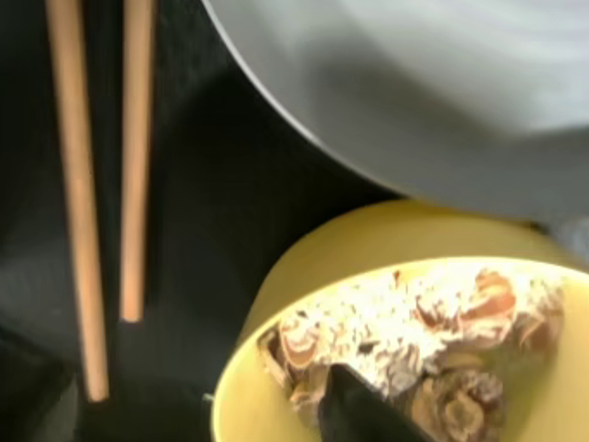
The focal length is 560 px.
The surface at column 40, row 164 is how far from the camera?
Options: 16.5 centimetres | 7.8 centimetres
16.5 centimetres
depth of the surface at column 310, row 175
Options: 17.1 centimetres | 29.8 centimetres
17.1 centimetres
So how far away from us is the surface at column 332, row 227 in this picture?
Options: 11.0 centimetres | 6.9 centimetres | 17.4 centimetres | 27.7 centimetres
17.4 centimetres
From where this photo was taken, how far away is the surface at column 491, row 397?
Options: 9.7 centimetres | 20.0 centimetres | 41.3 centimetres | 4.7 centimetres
20.0 centimetres
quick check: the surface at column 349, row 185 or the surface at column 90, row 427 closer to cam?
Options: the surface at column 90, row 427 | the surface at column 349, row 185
the surface at column 349, row 185
